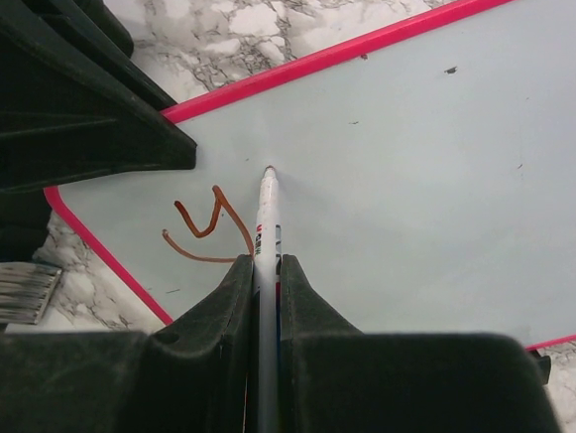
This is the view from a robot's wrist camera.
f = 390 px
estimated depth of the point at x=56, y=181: 15 centimeters
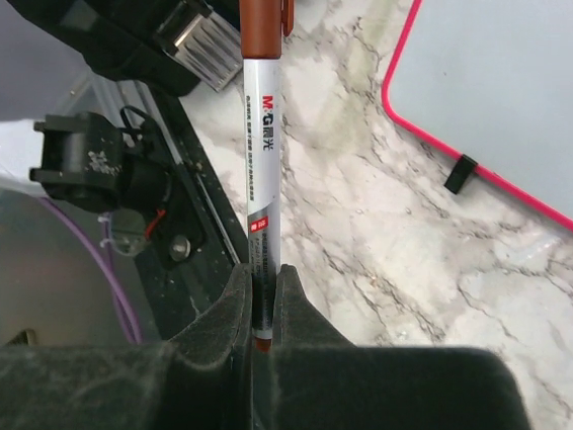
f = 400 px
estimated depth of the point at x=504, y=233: 30 centimeters
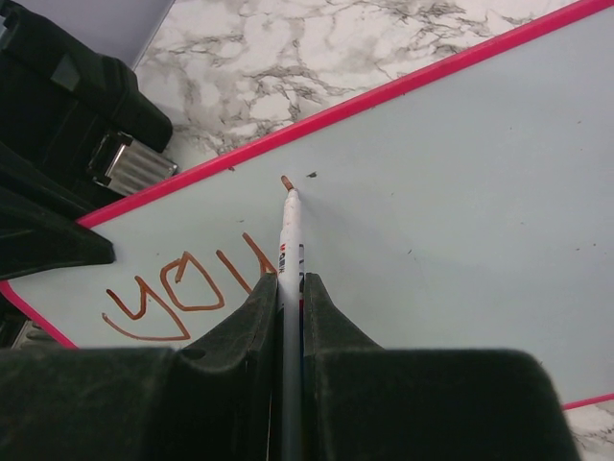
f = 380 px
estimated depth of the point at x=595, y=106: 17 centimeters
